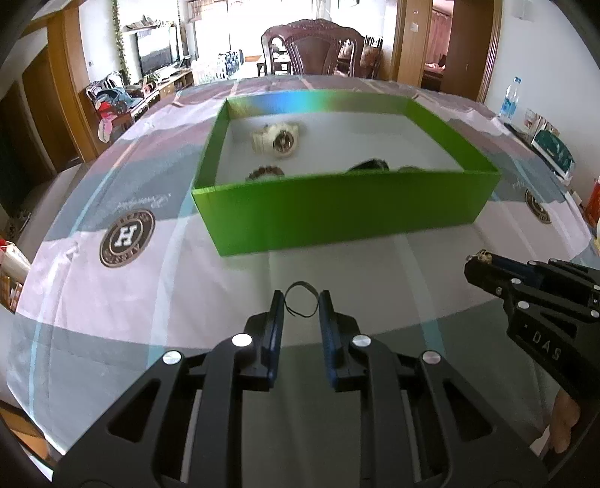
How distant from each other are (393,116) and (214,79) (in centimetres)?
485.2

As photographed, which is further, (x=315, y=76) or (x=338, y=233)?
(x=315, y=76)

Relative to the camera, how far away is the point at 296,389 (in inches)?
4.93

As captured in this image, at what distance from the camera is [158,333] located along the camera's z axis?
14.3cm

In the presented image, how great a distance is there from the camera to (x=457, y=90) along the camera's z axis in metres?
2.045

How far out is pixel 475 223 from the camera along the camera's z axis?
0.706ft

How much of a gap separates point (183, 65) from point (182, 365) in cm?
571.0

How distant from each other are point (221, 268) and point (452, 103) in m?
0.841

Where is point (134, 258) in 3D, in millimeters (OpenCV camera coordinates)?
(-165, 21, 185)

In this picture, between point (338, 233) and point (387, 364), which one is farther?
point (338, 233)

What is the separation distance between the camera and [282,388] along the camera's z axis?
0.125 meters

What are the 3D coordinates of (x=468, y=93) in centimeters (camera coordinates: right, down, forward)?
(210.4, -180.7, 187.1)

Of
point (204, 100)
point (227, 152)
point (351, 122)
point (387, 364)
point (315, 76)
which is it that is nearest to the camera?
point (387, 364)

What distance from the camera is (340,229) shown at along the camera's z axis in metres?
0.182

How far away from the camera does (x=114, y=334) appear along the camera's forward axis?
5.36 inches

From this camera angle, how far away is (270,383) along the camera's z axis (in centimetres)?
6.2

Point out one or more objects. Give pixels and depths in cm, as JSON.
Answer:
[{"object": "green box", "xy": [338, 210], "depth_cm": 16.5}, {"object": "cream watch", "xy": [276, 138], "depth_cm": 25.7}]

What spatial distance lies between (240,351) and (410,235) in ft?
0.617
